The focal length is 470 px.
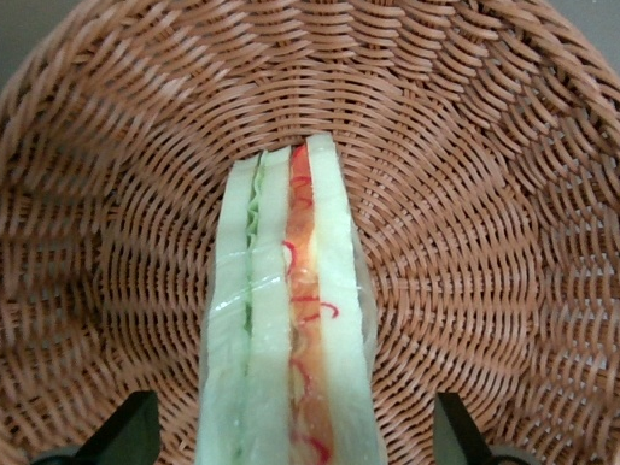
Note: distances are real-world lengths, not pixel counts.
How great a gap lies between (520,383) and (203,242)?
167 mm

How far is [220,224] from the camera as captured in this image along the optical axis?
181 millimetres

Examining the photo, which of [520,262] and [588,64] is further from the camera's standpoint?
[520,262]

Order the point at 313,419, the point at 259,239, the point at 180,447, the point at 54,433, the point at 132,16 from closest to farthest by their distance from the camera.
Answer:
the point at 313,419
the point at 259,239
the point at 132,16
the point at 54,433
the point at 180,447

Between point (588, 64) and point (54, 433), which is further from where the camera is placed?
point (54, 433)

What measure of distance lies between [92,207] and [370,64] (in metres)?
0.146

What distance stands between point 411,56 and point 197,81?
9.7cm

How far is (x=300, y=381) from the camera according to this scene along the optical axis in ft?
0.422

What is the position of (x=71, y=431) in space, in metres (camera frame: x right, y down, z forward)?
(-0.106, 0.089, 0.211)

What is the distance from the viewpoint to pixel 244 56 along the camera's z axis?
8.40 inches

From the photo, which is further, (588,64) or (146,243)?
(146,243)

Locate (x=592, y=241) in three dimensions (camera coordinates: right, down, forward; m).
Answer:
(0.120, 0.004, 0.192)

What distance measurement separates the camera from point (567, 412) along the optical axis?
0.197m

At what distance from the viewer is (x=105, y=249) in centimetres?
23.0

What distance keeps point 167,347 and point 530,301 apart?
0.176 meters

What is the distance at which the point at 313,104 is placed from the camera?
21.8cm

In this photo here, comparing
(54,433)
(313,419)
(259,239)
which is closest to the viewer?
(313,419)

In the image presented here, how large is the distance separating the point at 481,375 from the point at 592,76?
13.8 cm

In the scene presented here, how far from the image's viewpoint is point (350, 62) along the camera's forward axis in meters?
0.216

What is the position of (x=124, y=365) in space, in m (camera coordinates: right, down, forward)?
(-0.091, 0.066, 0.232)

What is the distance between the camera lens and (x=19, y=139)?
189mm

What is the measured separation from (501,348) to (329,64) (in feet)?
0.512

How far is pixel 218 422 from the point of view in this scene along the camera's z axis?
5.08 inches
